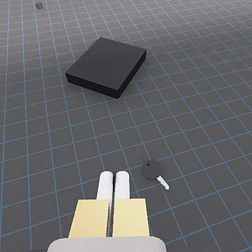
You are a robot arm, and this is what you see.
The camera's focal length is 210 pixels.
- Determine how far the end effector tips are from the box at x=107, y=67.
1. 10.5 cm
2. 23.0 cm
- 2
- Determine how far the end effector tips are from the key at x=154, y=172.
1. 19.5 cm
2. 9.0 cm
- 2
